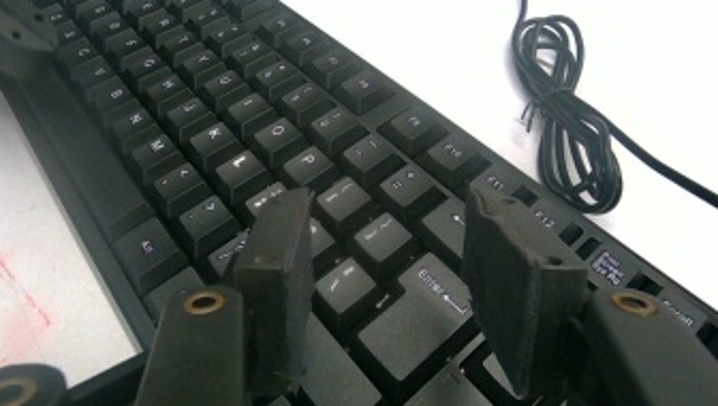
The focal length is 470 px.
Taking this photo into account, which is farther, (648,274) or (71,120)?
(71,120)

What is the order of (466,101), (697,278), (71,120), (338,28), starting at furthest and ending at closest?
1. (338,28)
2. (466,101)
3. (71,120)
4. (697,278)

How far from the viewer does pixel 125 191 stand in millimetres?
156

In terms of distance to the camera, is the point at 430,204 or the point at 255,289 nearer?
the point at 255,289

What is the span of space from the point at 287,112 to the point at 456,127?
64 mm

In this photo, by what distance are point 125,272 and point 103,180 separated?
0.128 ft

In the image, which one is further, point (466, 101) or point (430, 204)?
point (466, 101)

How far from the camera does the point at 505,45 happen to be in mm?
236

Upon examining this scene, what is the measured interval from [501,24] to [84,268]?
8.87 inches

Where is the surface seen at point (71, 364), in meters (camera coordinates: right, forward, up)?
(-0.088, 0.140, -0.049)

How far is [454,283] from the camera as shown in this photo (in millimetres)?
132

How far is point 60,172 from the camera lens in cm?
16.8

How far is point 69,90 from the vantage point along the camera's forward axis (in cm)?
19.1

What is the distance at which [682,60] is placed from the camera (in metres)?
0.230

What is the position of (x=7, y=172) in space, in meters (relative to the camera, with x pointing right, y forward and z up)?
(-0.145, 0.186, 0.013)

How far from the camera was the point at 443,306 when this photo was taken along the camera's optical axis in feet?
0.420

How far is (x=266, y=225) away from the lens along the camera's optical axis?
8.5cm

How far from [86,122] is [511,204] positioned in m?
0.164

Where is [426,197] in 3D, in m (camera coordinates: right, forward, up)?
(0.022, 0.150, 0.002)

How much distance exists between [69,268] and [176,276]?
5.3cm

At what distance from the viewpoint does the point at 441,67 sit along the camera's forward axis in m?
0.225

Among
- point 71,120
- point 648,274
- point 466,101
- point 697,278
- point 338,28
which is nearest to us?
point 648,274

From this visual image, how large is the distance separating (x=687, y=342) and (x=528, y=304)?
0.067 feet
